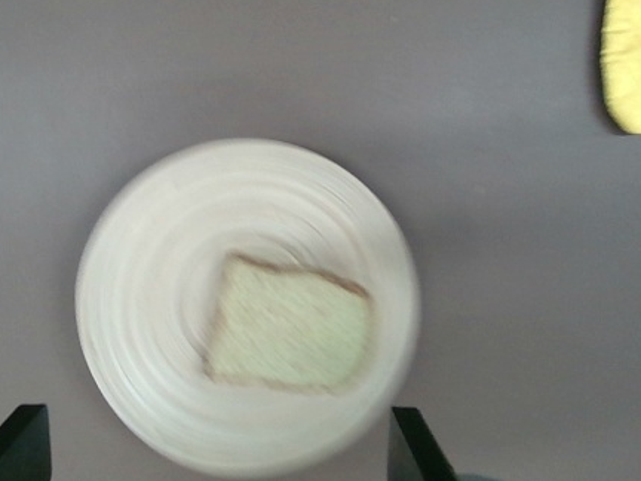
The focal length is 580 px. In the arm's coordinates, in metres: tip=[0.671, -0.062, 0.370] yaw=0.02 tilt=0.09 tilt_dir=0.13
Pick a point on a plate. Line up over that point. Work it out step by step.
Plate: at (266, 201)
Going straight down, the gripper lands at: (209, 259)
Error right in the picture ~ 0.054 m
Error up in the picture ~ 0.054 m
Picture right, in the arm's axes = (cos(yaw), sin(yaw)) = (cos(0.02), sin(0.02)) = (1.000, 0.020)
Picture up, in the arm's axes = (-sin(yaw), cos(yaw)) = (-0.020, 1.000)
Move = error right * picture right + error up * picture up = 0.054 * (1.000, 0.020) + 0.054 * (-0.020, 1.000) = (0.053, 0.055) m
Target = tip + move = (0.671, -0.062) + (0.053, 0.055) = (0.724, -0.007) m
Distance to move = sqrt(0.053**2 + 0.055**2) = 0.076 m
Lined up to begin with (within 0.02 m)? 0.076 >= 0.02, so no
